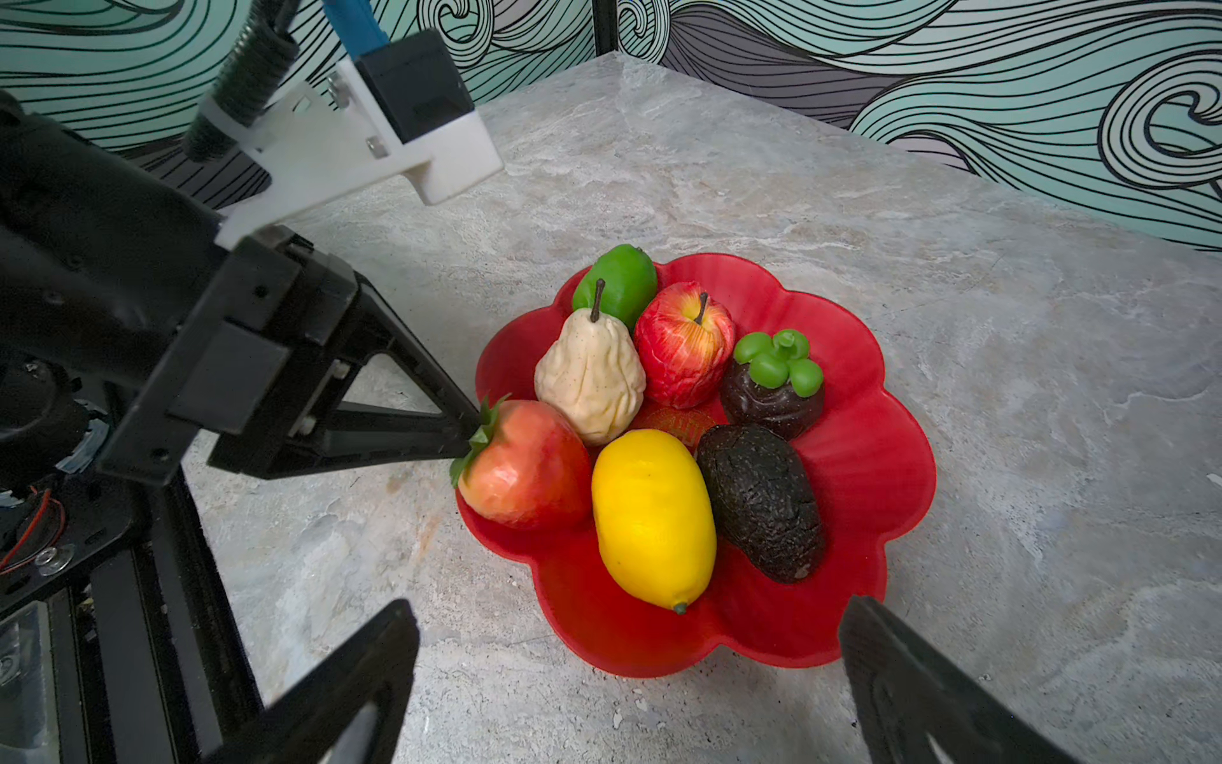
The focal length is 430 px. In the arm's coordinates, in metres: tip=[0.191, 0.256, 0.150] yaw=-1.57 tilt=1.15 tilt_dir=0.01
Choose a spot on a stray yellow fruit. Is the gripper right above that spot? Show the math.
Stray yellow fruit: pixel (651, 495)
Where the gripper would land: (629, 678)
Error right in the image ~ 0.011 m
Error up in the image ~ 0.065 m
Image right, in the arm's axes = (cos(yaw), sin(yaw)) = (cos(-1.57), sin(-1.57)) = (0.001, -1.000)
Image up, in the arm's axes = (-sin(yaw), cos(yaw)) = (1.000, 0.001)
Move = error right * image right + error up * image up = 0.011 * (0.001, -1.000) + 0.065 * (1.000, 0.001) = (0.065, -0.011) m
Goal = tip + move = (0.191, 0.256) + (0.065, -0.011) = (0.256, 0.245) m
Distance to move = sqrt(0.065**2 + (-0.011)**2) = 0.066 m
Lined up (within 0.02 m)? 0.066 >= 0.02, so no
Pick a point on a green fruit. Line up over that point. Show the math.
Green fruit: pixel (625, 268)
Where the gripper would land: (629, 678)
Error right in the image ~ 0.001 m
Error up in the image ~ 0.200 m
Image right, in the arm's axes = (cos(yaw), sin(yaw)) = (cos(-1.57), sin(-1.57)) = (0.001, -1.000)
Image up, in the arm's axes = (-sin(yaw), cos(yaw)) = (1.000, 0.001)
Move = error right * image right + error up * image up = 0.001 * (0.001, -1.000) + 0.200 * (1.000, 0.001) = (0.200, -0.001) m
Goal = tip + move = (0.191, 0.256) + (0.200, -0.001) = (0.391, 0.255) m
Distance to move = sqrt(0.200**2 + (-0.001)**2) = 0.200 m
Lined up before the move (within 0.02 m)? 0.200 >= 0.02, so no
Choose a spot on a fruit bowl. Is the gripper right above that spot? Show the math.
Fruit bowl: pixel (867, 457)
Where the gripper would land: (629, 678)
Error right in the image ~ 0.135 m
Error up in the image ~ 0.098 m
Image right, in the arm's axes = (cos(yaw), sin(yaw)) = (cos(-1.57), sin(-1.57)) = (0.001, -1.000)
Image up, in the arm's axes = (-sin(yaw), cos(yaw)) = (1.000, 0.001)
Move = error right * image right + error up * image up = 0.135 * (0.001, -1.000) + 0.098 * (1.000, 0.001) = (0.098, -0.135) m
Goal = tip + move = (0.191, 0.256) + (0.098, -0.135) = (0.289, 0.121) m
Distance to move = sqrt(0.098**2 + (-0.135)**2) = 0.167 m
Lined up (within 0.02 m)? 0.167 >= 0.02, so no
